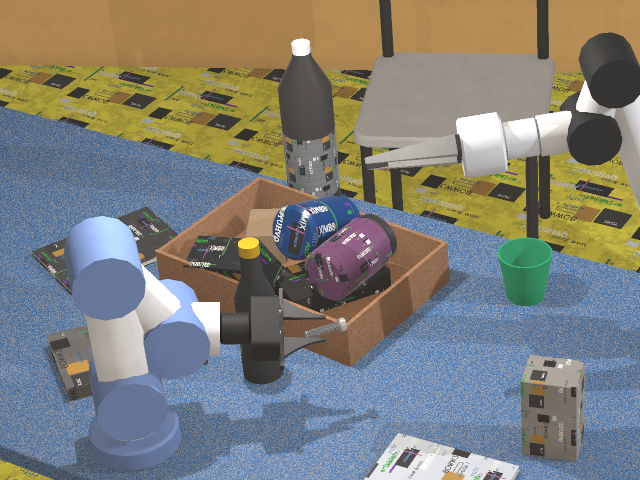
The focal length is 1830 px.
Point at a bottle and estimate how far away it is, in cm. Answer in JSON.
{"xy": [308, 125], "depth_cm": 295.8}
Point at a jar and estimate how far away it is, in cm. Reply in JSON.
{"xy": [350, 256], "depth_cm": 275.5}
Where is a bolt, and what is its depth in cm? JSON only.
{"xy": [335, 325], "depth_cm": 256.7}
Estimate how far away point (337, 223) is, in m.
2.842
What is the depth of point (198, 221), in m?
2.945
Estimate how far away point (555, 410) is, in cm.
246.0
